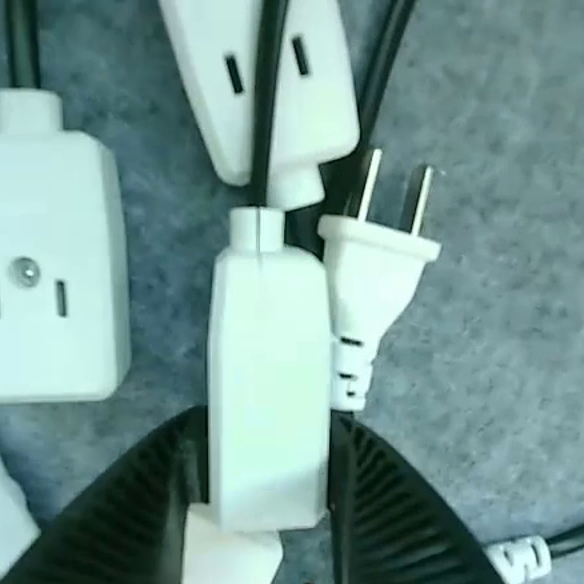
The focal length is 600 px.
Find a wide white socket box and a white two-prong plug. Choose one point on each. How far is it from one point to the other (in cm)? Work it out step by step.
Wide white socket box: pixel (31, 288), depth ≈ 11.5 cm
White two-prong plug: pixel (376, 275), depth ≈ 12.3 cm
Offset across the image ≈ 6.7 cm
Depth offset = 12.3 − 11.5 = 0.8 cm
Total distance = √(offset across the image² + depth offset²) = √(6.7² + 0.8²) = 6.7 cm
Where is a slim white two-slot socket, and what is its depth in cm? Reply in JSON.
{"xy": [316, 80], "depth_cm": 11.3}
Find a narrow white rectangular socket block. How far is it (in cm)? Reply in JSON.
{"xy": [266, 360], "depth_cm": 11.5}
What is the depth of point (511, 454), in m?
0.15
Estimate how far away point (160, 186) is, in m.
0.13
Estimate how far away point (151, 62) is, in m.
0.13
